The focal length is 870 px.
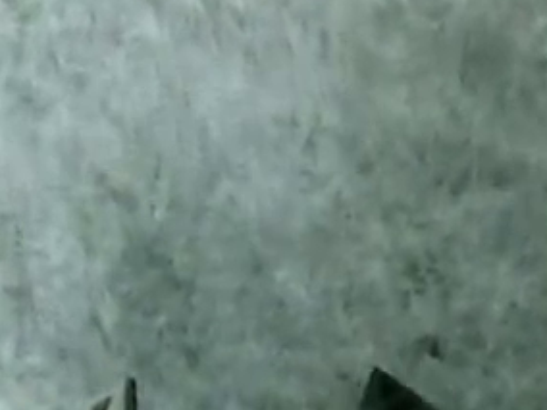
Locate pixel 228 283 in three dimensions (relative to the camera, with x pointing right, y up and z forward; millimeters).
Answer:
(-7, -12, 127)

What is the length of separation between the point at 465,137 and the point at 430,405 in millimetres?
39

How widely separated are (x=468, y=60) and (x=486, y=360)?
4.4 centimetres

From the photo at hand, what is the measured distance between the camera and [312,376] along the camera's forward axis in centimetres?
12.8

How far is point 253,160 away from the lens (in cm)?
12.7

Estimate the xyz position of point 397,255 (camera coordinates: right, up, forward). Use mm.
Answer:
(18, -7, 128)

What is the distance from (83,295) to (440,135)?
0.057 m

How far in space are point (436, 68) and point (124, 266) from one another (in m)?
0.053

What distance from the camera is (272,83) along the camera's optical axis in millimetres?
126

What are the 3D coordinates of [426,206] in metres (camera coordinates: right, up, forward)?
(0.022, 0.000, 0.128)

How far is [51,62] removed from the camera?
124mm

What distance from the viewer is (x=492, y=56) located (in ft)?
0.420

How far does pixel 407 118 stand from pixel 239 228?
29 mm

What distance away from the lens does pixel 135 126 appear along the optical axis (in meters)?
0.125

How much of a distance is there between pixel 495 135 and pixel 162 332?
0.056 metres

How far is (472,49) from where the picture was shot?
128mm

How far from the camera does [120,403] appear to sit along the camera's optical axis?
0.115 metres

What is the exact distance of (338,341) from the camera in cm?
12.8
